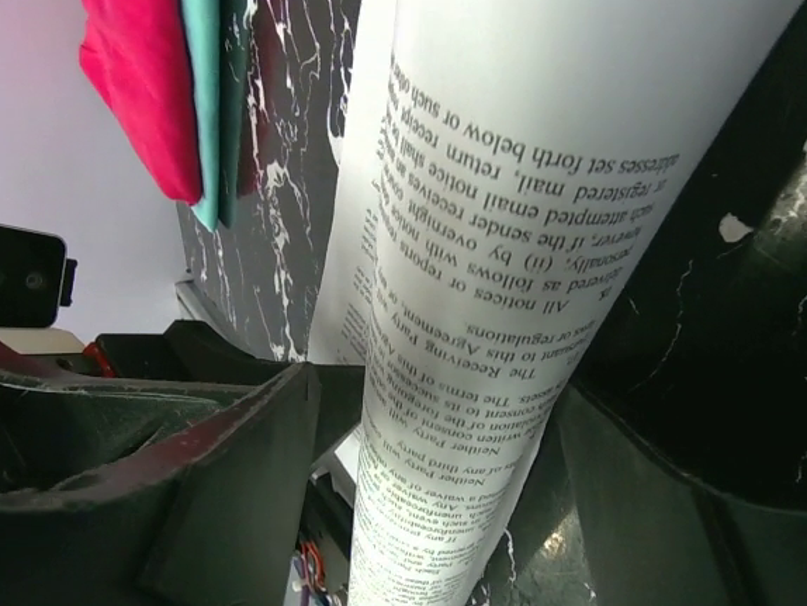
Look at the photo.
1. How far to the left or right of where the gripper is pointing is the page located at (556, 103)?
1.9 cm to the right.
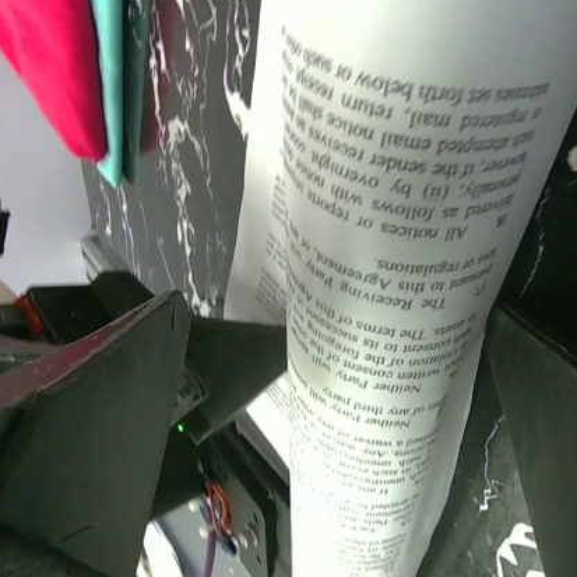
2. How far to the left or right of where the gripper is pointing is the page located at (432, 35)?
1.7 cm to the right.
